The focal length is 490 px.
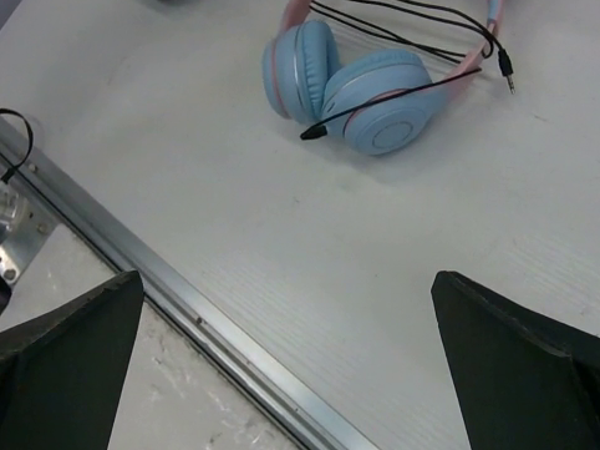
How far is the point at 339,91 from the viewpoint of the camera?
0.356m

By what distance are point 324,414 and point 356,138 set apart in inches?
8.20

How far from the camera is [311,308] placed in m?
0.398

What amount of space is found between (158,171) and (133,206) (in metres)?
0.044

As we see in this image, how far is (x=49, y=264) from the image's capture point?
50.8cm

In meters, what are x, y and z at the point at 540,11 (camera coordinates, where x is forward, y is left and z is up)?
(0.395, -0.198, 0.175)

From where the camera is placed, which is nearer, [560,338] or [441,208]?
[560,338]

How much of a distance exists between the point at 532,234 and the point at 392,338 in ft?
0.411

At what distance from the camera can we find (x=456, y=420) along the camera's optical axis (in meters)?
0.339

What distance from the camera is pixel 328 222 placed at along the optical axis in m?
0.413

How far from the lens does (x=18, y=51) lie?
0.647m

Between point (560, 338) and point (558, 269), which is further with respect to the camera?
point (558, 269)

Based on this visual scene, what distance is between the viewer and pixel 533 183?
1.184 ft

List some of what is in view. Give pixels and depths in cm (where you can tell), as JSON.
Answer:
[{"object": "metal rail", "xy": [201, 315], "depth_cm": 43.3}, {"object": "thin black cable", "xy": [411, 8]}, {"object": "light blue ear cups", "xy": [384, 110], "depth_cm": 34.7}]

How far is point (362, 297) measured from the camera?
1.265 ft

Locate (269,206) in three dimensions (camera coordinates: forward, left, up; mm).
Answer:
(438, 27, 17)

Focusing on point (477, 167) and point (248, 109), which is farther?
point (248, 109)

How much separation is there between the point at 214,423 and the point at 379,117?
27.1 cm
